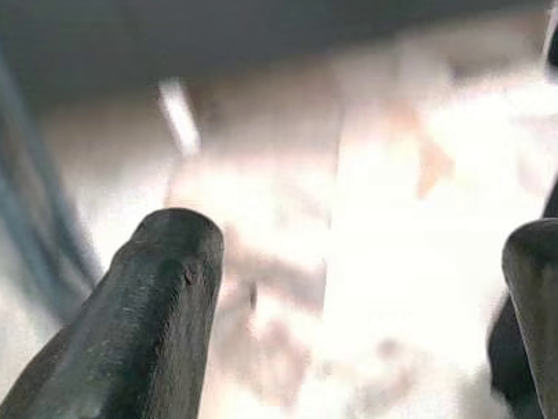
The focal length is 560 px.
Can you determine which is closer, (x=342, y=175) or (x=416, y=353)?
(x=416, y=353)

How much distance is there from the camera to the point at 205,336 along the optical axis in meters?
0.093

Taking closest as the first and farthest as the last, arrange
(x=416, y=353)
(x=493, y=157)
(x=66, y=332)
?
(x=66, y=332)
(x=416, y=353)
(x=493, y=157)

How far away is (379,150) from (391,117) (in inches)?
3.44

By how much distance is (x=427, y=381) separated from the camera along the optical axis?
0.760 metres

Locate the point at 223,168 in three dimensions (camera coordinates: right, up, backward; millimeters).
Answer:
(-101, 75, -1061)

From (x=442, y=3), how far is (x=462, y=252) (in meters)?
0.386

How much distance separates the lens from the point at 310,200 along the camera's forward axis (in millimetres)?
983

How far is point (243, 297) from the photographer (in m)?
0.893

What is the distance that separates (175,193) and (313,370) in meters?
0.427

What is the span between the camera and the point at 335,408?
0.762m

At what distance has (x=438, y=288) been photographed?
84.1 centimetres

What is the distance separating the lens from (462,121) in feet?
3.373

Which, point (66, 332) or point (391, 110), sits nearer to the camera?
point (66, 332)

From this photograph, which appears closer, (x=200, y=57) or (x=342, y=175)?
(x=200, y=57)

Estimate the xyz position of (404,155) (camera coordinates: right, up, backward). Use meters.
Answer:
(0.229, 0.098, -1.007)

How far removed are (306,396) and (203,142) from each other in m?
0.513

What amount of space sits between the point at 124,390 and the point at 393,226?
0.888 metres

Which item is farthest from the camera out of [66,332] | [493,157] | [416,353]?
[493,157]

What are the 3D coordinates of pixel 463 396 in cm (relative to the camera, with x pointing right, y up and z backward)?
(25.0, -25.3, -73.8)

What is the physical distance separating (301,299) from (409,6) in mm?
476

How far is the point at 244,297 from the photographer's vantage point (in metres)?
0.892

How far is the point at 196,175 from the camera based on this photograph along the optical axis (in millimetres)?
1062
